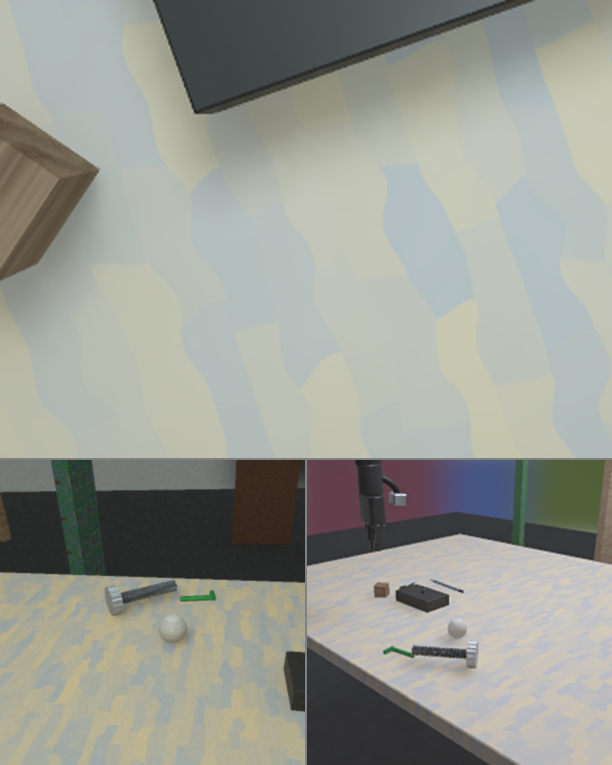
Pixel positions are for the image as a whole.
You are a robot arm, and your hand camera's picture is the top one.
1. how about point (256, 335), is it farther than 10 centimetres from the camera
Yep
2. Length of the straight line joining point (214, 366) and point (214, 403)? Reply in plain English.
The direct distance between point (214, 366) and point (214, 403) works out to 1.0 centimetres.
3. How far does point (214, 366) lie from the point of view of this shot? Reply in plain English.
The picture puts point (214, 366) at a depth of 24.8 centimetres.
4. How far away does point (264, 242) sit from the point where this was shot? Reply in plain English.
The estimated depth of point (264, 242) from the camera is 24.2 centimetres.
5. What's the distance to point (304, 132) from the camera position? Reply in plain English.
By my estimate, point (304, 132) is 23.8 centimetres from the camera.
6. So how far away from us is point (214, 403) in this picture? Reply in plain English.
The scene depth at point (214, 403) is 25.0 centimetres.
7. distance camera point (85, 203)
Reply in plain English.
The picture puts point (85, 203) at a depth of 24.5 centimetres.
